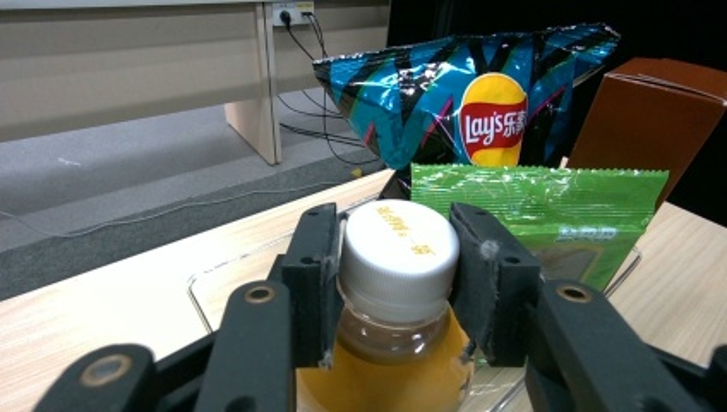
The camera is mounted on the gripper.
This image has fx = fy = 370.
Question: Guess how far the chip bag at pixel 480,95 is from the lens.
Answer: That's 19.7 centimeters.

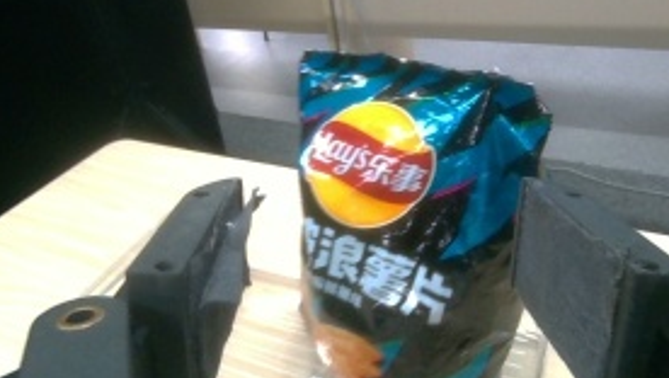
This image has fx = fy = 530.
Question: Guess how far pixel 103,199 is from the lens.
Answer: That's 54.7 centimeters.

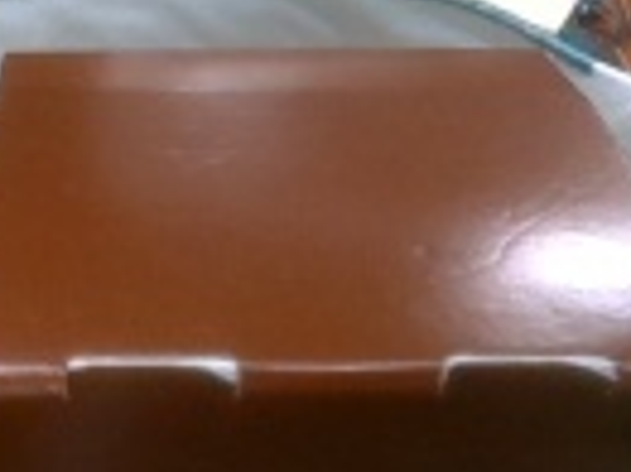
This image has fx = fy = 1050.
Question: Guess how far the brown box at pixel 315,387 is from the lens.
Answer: That's 6.8 centimeters.

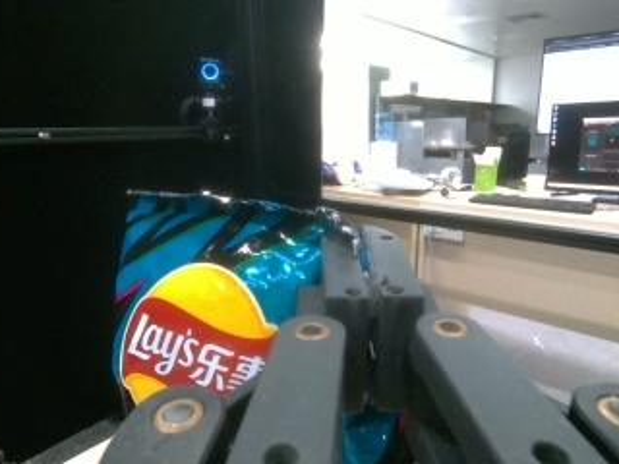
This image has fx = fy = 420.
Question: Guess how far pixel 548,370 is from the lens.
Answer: That's 181.0 centimeters.

